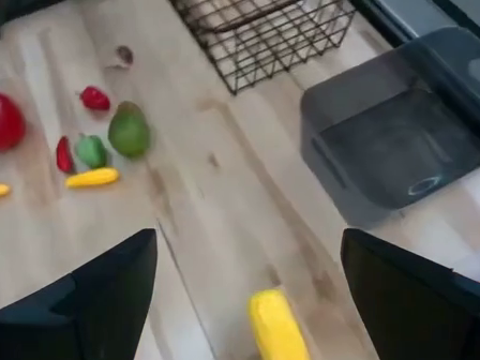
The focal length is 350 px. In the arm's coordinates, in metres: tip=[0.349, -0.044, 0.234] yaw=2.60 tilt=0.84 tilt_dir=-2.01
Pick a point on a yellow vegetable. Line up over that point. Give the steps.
Yellow vegetable: pixel (281, 342)
Going straight down, the gripper lands at: (266, 322)
Gap right in the image ≈ 0.011 m
Gap up in the image ≈ -0.016 m
Image right, in the arm's axes = (cos(yaw), sin(yaw)) = (cos(2.60), sin(2.60)) = (-0.857, 0.516)
Image up, in the arm's axes = (-sin(yaw), cos(yaw)) = (-0.516, -0.857)
Move = gap right × image right + gap up × image up = 0.011 × (-0.857, 0.516) + (-0.016) × (-0.516, -0.857) = (-0.001, 0.019) m
New position = tip + move = (0.349, -0.044) + (-0.001, 0.019) = (0.348, -0.025) m
Length of the move = √((-0.001)² + 0.019²) = 0.019 m
Lined up to begin with (within 0.02 m)? 0.019 < 0.02, so yes
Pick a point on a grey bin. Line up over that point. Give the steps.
Grey bin: pixel (433, 108)
Going straight down, the gripper lands at: (266, 322)
Gap right in the image ≈ 0.204 m
Gap up in the image ≈ 0.233 m
Image right, in the arm's axes = (cos(yaw), sin(yaw)) = (cos(2.60), sin(2.60)) = (-0.857, 0.516)
Image up, in the arm's axes = (-sin(yaw), cos(yaw)) = (-0.516, -0.857)
Move = gap right × image right + gap up × image up = 0.204 × (-0.857, 0.516) + 0.233 × (-0.516, -0.857) = (-0.295, -0.094) m
New position = tip + move = (0.349, -0.044) + (-0.295, -0.094) = (0.054, -0.138) m
Length of the move = √((-0.295)² + (-0.094)²) = 0.310 m
Lined up to begin with (within 0.02 m)? 0.310 ≥ 0.02, so no
